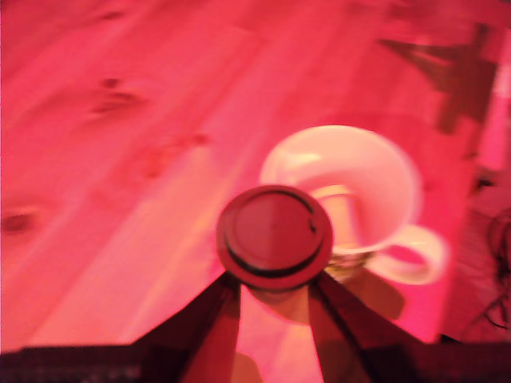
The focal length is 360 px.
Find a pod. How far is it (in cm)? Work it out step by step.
Location: (273, 235)
Opposite edges: (216, 238), (332, 238)
Span in pixels = 332 − 216 = 116 px
Real span ≈ 3.2 cm
Depth = focal length × real span ÷ span in pixels = 360 × 3.2 ÷ 116 = 9.9 cm
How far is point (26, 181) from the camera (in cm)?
28.4
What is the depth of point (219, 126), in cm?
32.1
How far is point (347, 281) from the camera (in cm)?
24.7
